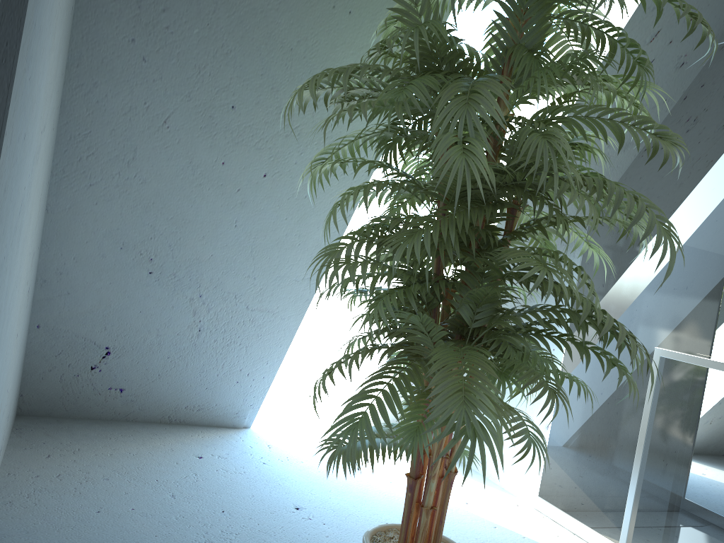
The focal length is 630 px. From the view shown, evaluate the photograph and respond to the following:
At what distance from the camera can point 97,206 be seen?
7.52 feet

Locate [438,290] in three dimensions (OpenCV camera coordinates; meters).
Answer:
(0.18, 0.04, 1.51)

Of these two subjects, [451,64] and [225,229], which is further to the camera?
[225,229]

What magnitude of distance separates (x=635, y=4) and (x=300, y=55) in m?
1.23

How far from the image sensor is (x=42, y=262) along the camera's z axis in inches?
94.3

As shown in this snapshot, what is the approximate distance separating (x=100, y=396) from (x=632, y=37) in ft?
8.99

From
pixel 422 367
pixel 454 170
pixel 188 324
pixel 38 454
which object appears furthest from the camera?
pixel 188 324

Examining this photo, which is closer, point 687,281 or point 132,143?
point 132,143

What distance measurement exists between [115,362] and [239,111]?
1.35 m

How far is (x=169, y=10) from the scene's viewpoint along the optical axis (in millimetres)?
1906

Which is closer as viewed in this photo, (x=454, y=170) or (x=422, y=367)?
(x=454, y=170)

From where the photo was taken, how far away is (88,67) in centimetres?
196

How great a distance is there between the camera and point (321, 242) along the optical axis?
2638 millimetres

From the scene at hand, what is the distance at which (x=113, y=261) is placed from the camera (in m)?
2.46

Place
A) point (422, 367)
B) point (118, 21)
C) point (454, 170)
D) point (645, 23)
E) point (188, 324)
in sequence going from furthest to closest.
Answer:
point (188, 324)
point (645, 23)
point (118, 21)
point (422, 367)
point (454, 170)

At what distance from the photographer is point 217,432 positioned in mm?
3194

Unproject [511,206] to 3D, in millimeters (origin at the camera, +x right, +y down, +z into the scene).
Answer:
(370, -162, 1552)

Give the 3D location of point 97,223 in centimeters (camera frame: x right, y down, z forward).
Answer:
(-99, -18, 234)

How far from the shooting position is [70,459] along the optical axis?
2.49m

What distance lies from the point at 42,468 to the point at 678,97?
289cm

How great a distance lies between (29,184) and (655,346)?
7.32 feet

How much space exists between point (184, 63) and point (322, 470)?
73.3 inches

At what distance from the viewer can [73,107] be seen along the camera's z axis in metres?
2.04
